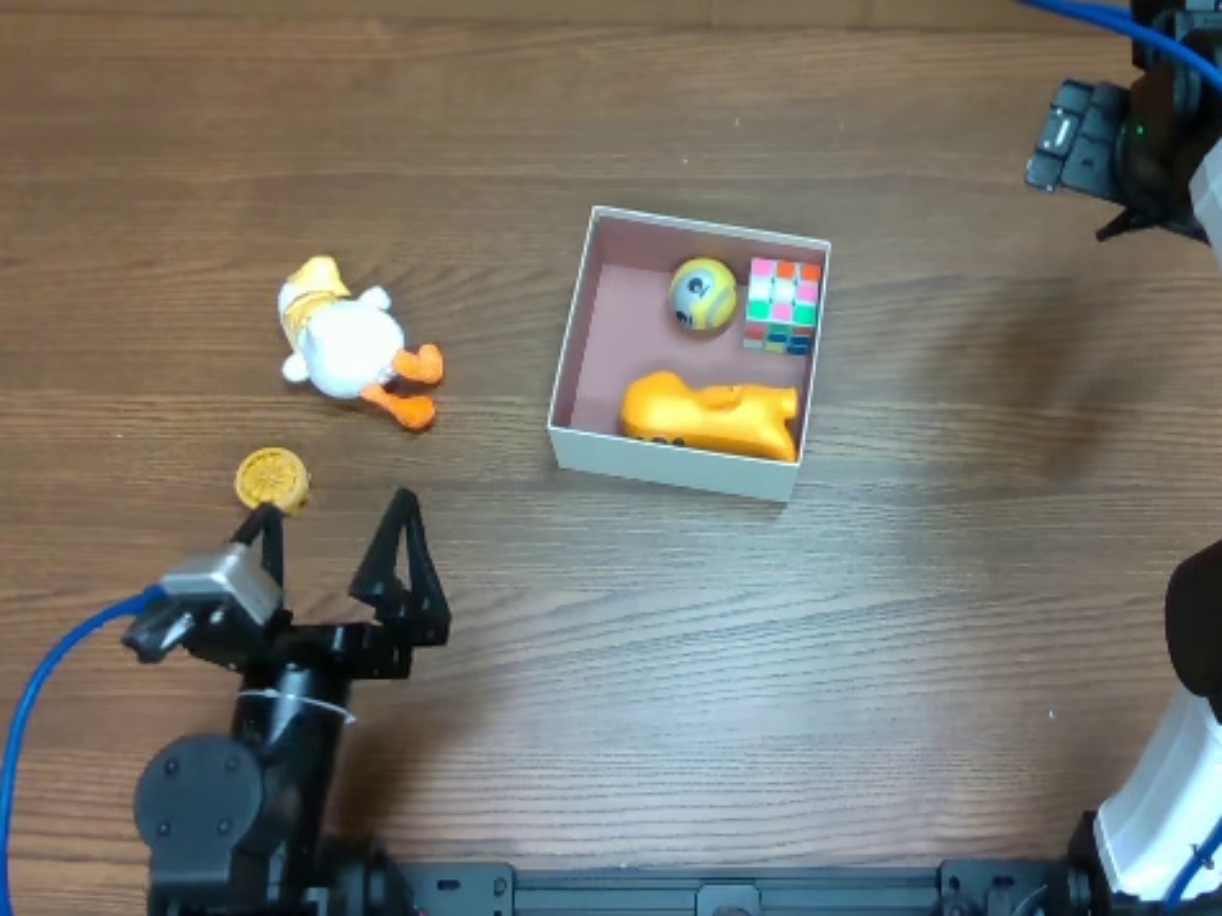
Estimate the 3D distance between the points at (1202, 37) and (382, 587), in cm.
48.3
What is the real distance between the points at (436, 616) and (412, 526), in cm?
5.4
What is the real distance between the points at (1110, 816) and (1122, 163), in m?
0.382
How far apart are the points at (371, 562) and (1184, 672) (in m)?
0.414
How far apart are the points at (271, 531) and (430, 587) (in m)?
0.119
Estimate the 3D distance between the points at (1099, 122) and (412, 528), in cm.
47.9
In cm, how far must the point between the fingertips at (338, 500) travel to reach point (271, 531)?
5.0
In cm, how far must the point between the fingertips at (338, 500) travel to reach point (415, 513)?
5.4
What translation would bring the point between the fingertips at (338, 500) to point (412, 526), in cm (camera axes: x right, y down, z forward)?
5.0, 1.4, -2.3
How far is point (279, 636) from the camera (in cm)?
63.2
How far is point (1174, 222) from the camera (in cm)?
71.5
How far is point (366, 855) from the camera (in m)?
0.688
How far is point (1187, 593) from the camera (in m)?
0.546
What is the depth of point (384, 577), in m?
0.618
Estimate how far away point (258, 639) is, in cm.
62.9
